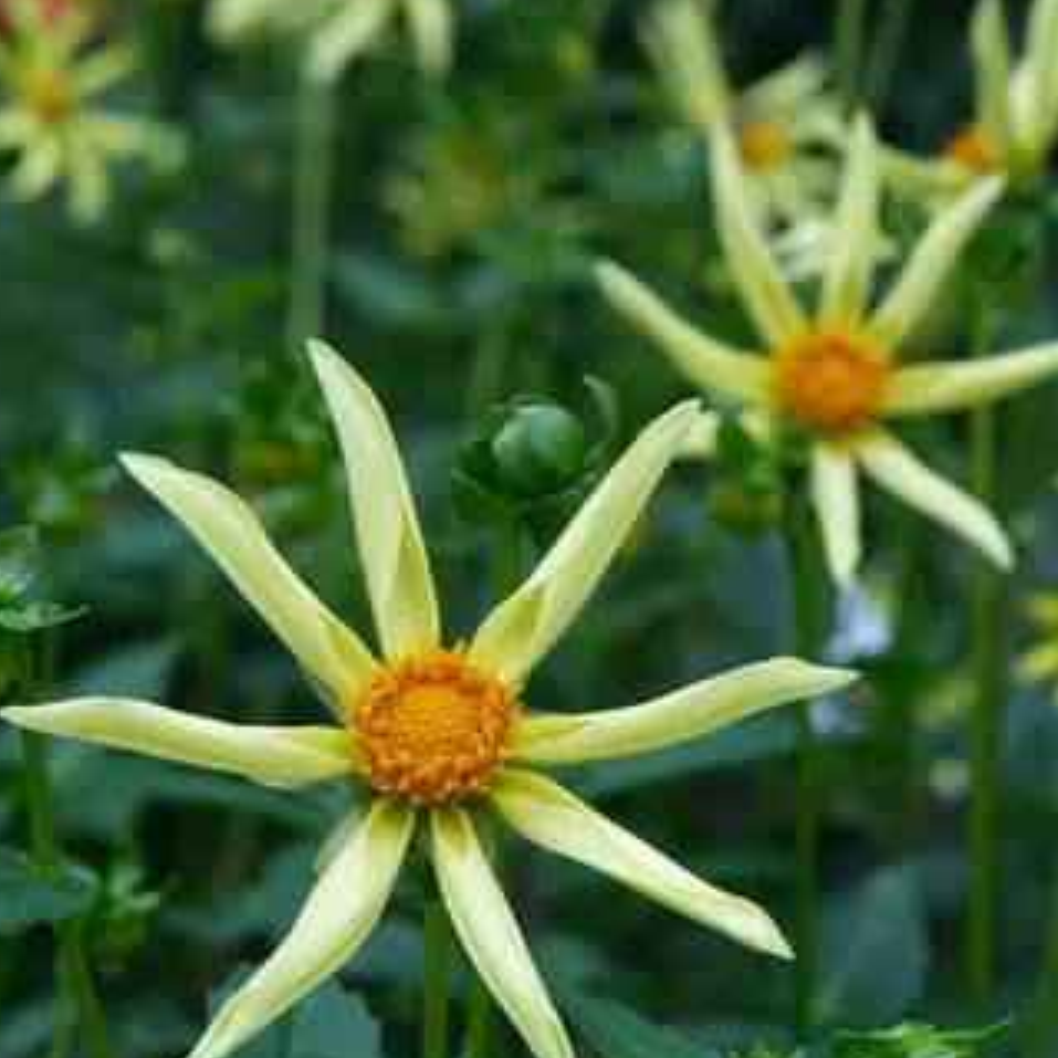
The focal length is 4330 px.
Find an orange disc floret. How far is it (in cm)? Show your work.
Pixel: (432, 727)
Opposite edges: (359, 754), (519, 694)
Span in pixels = sqrt((519 - 359)^2 + (754 - 694)^2) = 171 px
Real span ≈ 2.2 cm
Distance from the camera = focal length * real span / span in pixels = 4330 * 2.2 / 171 = 55.7 cm
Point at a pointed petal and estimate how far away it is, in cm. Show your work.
Pixel: (194, 737)
Opposite edges: (1, 711), (353, 764)
Span in pixels = sqrt((353 - 1)^2 + (764 - 711)^2) = 356 px
Real span ≈ 4.4 cm
Distance from the camera = focal length * real span / span in pixels = 4330 * 4.4 / 356 = 53.5 cm
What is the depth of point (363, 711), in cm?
56.4
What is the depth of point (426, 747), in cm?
55.6
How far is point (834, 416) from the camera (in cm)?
68.6
